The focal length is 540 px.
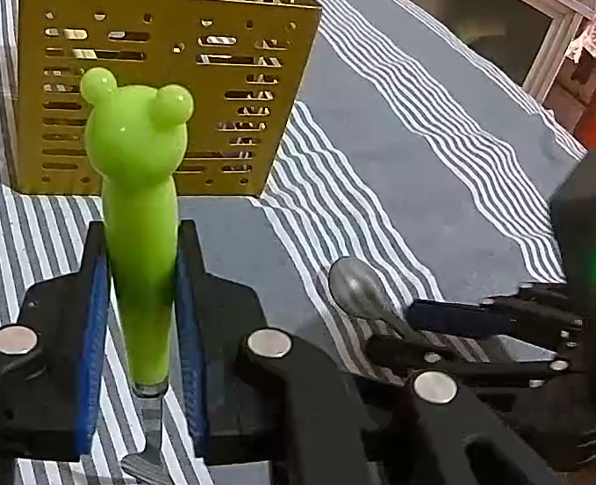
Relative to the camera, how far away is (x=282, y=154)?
0.378 m

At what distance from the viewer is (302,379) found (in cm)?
7.7

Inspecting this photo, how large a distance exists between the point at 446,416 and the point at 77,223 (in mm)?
252

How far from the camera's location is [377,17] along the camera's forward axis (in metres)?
0.606

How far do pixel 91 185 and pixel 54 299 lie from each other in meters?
0.224

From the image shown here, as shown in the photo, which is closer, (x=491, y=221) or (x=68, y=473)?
(x=68, y=473)

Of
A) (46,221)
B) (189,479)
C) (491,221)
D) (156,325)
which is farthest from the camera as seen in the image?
(491,221)

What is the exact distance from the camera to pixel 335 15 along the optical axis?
0.571 m

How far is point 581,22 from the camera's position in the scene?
1207 millimetres

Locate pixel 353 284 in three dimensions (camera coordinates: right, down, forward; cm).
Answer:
(3.3, 2.5, 31.4)

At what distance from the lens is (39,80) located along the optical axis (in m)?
0.230

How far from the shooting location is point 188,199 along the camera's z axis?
321mm

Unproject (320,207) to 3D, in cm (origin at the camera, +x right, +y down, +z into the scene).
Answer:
(1.5, -2.2, 35.5)

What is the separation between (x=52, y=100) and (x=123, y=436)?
6.52 inches

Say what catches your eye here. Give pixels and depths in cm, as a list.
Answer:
- fork [136,215]: 9.4 cm

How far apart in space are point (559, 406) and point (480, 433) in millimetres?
159

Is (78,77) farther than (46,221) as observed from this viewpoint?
No

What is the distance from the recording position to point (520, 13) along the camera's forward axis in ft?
4.189
